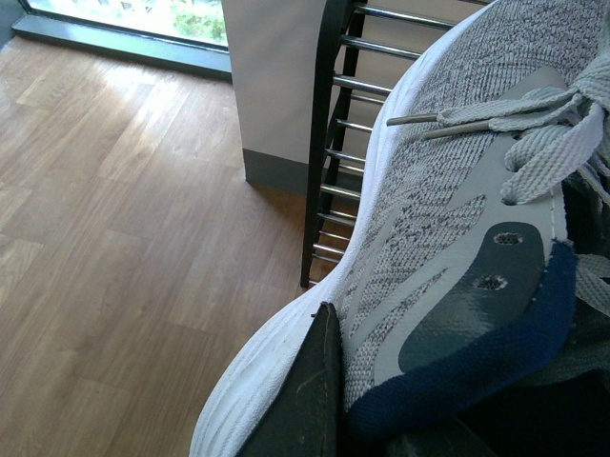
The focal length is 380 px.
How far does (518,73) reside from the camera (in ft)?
0.370

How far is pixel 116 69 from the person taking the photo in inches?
40.78

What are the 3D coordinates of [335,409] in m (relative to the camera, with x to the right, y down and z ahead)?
(0.005, 0.029, 0.062)

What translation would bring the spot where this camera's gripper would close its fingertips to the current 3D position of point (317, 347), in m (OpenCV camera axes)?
(-0.006, 0.002, -0.024)

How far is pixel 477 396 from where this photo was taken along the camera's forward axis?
0.061 meters

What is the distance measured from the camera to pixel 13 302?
0.692 metres

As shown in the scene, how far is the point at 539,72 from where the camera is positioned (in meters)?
0.110

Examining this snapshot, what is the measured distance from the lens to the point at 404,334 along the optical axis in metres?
0.068

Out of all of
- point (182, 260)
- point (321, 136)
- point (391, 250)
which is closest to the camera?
point (391, 250)

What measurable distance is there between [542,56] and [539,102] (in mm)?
34

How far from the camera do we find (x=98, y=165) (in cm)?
86.7

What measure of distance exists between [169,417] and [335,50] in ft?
1.915

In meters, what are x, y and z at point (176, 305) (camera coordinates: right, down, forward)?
(-0.235, 0.133, 0.699)

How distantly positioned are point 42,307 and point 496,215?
0.814 meters

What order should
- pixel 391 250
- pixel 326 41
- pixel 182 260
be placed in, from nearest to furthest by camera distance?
pixel 391 250 < pixel 326 41 < pixel 182 260

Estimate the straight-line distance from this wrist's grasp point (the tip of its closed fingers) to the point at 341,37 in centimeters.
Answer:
27.7

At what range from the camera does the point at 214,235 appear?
777mm

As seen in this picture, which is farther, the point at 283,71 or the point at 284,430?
the point at 283,71

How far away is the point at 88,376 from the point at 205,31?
0.887 meters

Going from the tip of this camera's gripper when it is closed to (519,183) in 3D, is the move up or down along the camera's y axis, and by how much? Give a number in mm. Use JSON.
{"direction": "up", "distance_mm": 32}

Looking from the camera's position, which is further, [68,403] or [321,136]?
[68,403]

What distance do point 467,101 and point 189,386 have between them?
63.8cm

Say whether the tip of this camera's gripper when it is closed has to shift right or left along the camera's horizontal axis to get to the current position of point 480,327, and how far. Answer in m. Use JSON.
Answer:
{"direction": "right", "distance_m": 0.019}

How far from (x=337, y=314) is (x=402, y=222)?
0.028 meters

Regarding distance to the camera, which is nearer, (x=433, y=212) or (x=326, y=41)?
(x=433, y=212)

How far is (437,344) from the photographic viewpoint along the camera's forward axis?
2.45 inches

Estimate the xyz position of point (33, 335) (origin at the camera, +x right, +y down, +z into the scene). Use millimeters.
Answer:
(-475, 180, 661)
